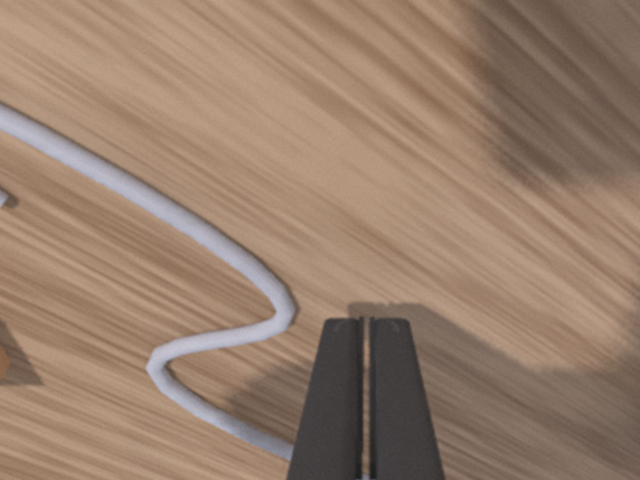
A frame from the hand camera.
What depth would a depth sensor at the camera report for the spot at (473, 319)? Tell me briefly.
Answer: About 5.1 inches.
Checking: how far is the spot at (544, 95) from my camera right now? Tell me briefly.
Answer: Its depth is about 3.7 inches.
does the spot at (154, 401) sit further than 3.7 inches away from the lens
Answer: Yes
Is it more than 2 inches from the camera to the spot at (434, 202)?
Answer: Yes
